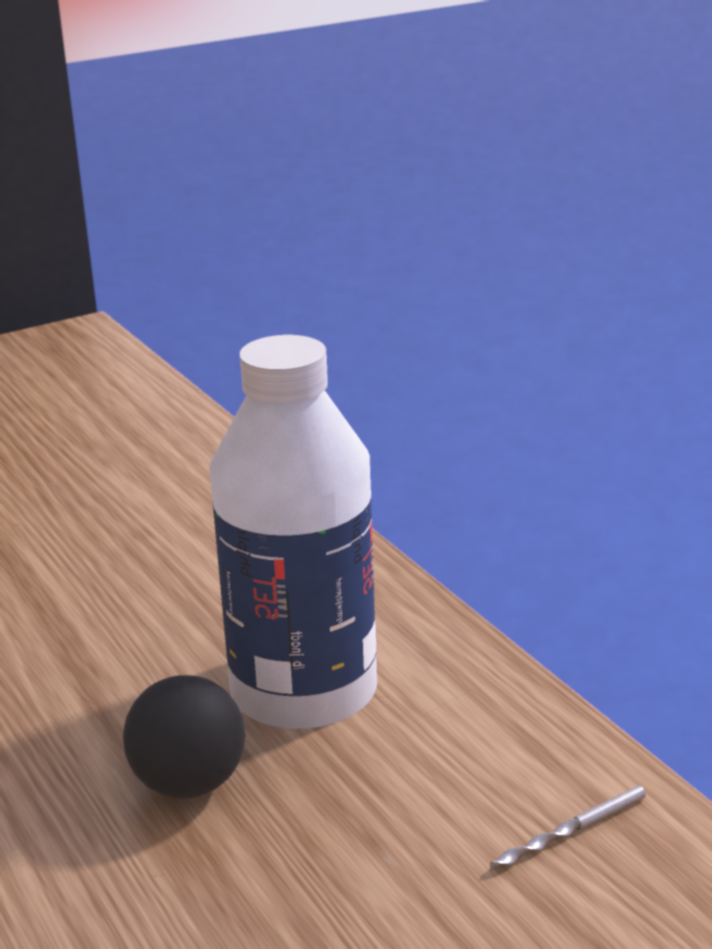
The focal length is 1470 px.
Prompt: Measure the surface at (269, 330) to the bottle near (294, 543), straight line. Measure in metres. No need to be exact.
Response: 2.3 m.

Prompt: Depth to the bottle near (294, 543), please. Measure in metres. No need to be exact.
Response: 0.5 m.

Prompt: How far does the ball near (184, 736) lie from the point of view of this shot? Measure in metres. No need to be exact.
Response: 0.5 m.

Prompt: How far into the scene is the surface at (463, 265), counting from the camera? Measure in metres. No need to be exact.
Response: 3.1 m.

